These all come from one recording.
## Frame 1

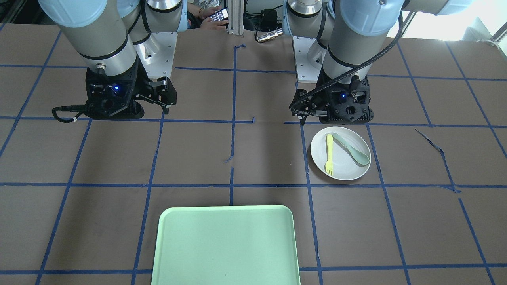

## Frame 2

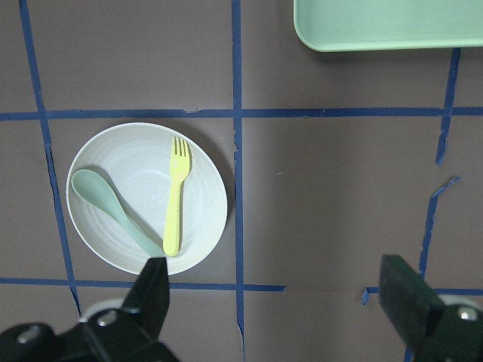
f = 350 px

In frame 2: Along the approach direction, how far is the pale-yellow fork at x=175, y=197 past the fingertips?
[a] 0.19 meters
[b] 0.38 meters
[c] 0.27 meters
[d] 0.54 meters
[c]
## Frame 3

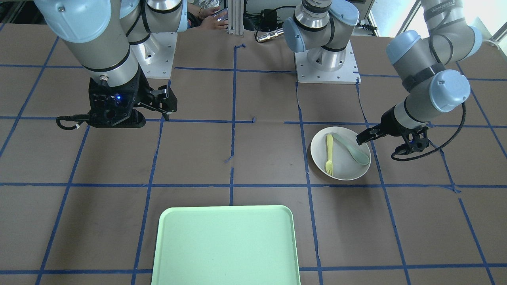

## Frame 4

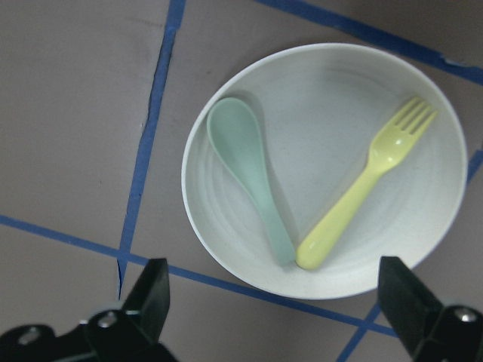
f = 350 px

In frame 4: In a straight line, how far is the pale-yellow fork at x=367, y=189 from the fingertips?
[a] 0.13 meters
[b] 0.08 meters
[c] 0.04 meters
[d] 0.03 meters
[a]
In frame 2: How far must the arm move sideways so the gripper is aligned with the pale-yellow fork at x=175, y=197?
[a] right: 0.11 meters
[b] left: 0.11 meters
[b]
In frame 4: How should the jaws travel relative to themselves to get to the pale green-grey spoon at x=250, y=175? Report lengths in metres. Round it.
left: 0.01 meters, up: 0.02 meters and forward: 0.11 meters
